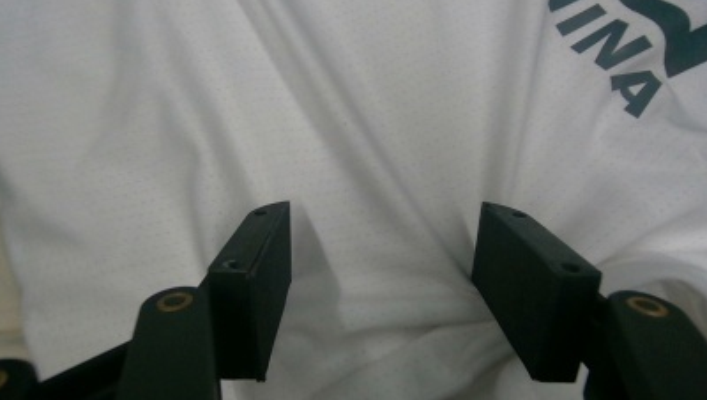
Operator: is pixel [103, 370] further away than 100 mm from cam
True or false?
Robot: false
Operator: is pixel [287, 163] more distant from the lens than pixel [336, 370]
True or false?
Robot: true
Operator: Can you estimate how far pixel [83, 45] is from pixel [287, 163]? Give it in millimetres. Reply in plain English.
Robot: The estimated distance from pixel [83, 45] to pixel [287, 163] is 93 mm.
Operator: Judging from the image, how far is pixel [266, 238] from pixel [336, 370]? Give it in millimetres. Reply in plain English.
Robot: As the crow flies, pixel [266, 238] to pixel [336, 370] is 64 mm.
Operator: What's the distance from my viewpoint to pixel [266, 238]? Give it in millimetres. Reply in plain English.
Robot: The estimated depth of pixel [266, 238] from the camera is 85 mm.
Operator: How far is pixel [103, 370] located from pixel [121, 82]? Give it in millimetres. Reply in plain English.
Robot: Pixel [121, 82] lies at a distance from pixel [103, 370] of about 126 mm.
